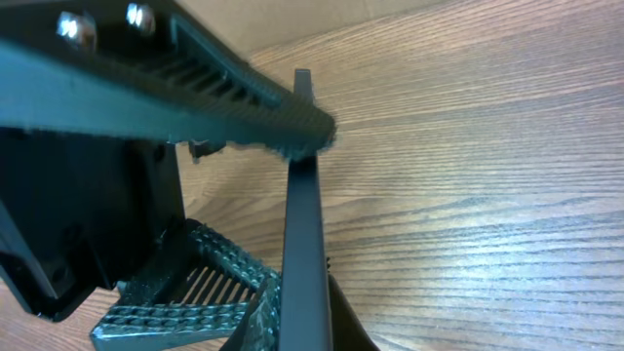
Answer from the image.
> Range to pixel (458, 42)?
0.348 m
> Can you tell how far pixel (574, 253) is from the camera?
0.226 m
> What's the straight distance from pixel (77, 279) over to pixel (574, 253)?
0.300 m
> At what distance from the camera does pixel (77, 279) appear?
0.119 m
> How far back from the lens is pixel (581, 89)?
0.272 m
